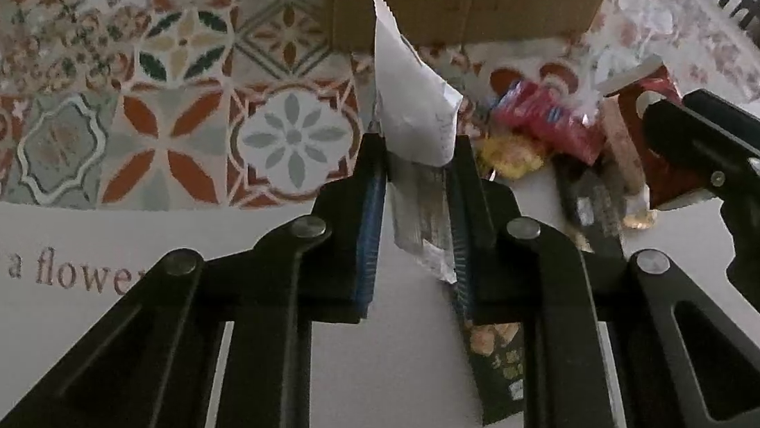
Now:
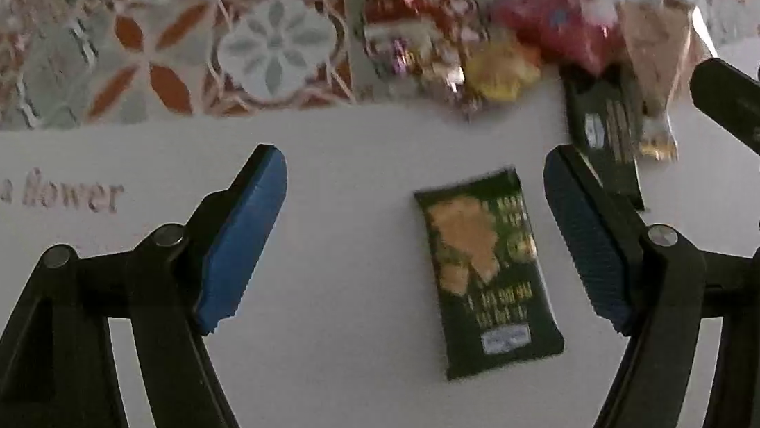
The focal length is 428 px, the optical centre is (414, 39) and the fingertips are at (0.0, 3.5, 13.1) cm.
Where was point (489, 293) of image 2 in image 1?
[512, 351]
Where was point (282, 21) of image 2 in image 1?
[299, 116]
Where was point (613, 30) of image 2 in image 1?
[596, 124]
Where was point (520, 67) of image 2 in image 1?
[526, 152]
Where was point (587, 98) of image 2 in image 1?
[578, 185]
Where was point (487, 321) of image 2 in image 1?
[513, 374]
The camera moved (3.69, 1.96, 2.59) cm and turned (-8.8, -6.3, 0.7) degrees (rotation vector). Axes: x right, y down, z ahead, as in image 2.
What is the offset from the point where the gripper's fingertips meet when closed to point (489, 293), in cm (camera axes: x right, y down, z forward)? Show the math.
In image 1: (512, 351)
Lens distortion: too large to triangulate
Depth ≈ 15.3 cm
Right of the camera ≈ 3.1 cm
Down from the camera ≈ 10.5 cm
Offset = (right, down, depth) − fingertips = (3.1, 10.5, 15.3) − (0.0, 3.5, 13.1) = (3.1, 7.0, 2.2) cm
Is that point where the fingertips would close? no
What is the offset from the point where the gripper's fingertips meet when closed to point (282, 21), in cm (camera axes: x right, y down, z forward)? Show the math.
In image 1: (299, 116)
Lens distortion: small
With the camera's turn undone = (299, 116) rotated by (8.8, 6.3, -0.7) degrees = (350, 49)
Disparity in x = 350 − 282 = 68 px
Pixels from centre = 350 − 414 = -64 px
Depth = (focal length × move right − pixels from centre × move ahead) / disparity = (428 × 3.69 − (-64) × 2.59) / 68 = (1579.32 − (-165.76)) / 68 = 1745.08 / 68 = 25.7 cm
Right of the camera ≈ -8.2 cm
Down from the camera ≈ -1.1 cm
Offset = (right, down, depth) − fingertips = (-8.2, -1.1, 25.7) − (0.0, 3.5, 13.1) = (-8.2, -4.6, 12.6) cm
Is that point where the fingertips would close? no
